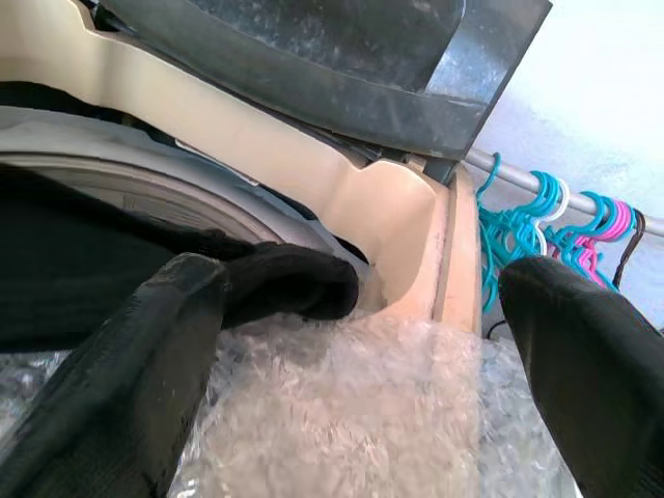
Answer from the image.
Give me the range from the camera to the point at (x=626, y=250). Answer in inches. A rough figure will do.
18 inches

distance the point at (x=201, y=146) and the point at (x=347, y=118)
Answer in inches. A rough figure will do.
6 inches

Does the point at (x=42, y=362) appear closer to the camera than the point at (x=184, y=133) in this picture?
yes

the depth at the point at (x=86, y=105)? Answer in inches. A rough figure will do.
17 inches

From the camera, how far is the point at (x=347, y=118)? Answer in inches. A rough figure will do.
14 inches

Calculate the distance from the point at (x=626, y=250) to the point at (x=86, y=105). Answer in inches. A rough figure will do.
24 inches

